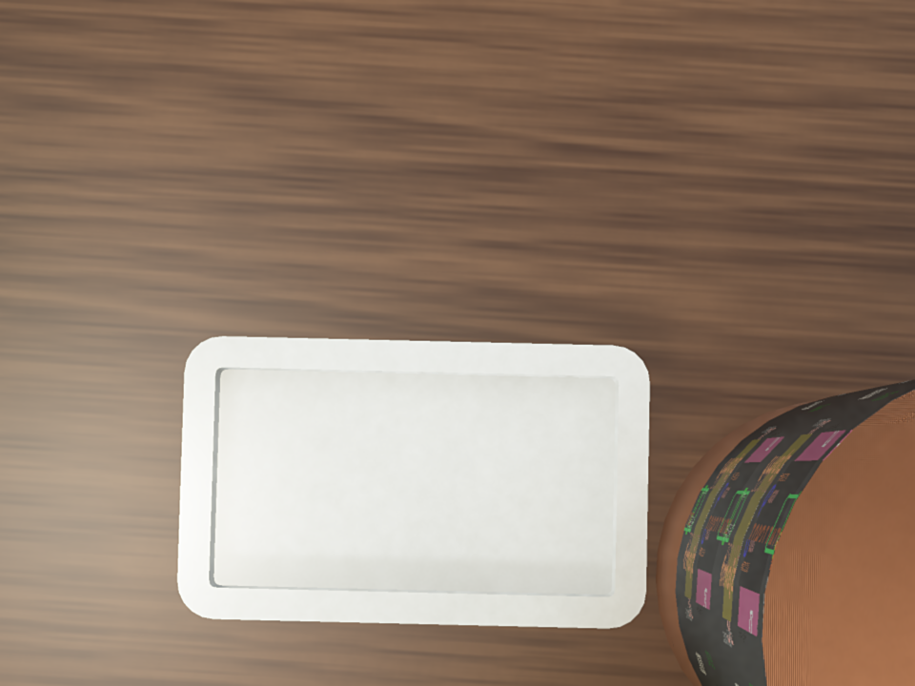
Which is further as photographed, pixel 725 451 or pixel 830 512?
pixel 725 451

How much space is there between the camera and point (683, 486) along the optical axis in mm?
415

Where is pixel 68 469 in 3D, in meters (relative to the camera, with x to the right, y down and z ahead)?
(-0.084, 0.027, 0.422)

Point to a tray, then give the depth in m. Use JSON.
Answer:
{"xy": [414, 482], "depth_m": 0.419}

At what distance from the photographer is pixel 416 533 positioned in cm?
41.8

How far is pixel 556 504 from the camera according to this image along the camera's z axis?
1.372ft

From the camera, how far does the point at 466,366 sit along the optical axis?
0.411 m

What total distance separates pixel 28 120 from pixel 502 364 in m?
0.117

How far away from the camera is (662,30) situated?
1.404 ft

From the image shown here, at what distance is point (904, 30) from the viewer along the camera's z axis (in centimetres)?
42.8

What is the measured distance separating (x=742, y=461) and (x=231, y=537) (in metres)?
0.122

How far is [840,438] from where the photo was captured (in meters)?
0.275

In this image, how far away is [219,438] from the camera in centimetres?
41.9

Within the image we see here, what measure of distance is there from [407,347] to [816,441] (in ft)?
0.446

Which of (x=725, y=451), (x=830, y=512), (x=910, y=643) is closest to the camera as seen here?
(x=910, y=643)

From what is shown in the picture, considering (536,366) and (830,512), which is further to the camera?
(536,366)

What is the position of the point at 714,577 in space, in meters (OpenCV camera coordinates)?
(0.043, 0.039, 0.324)
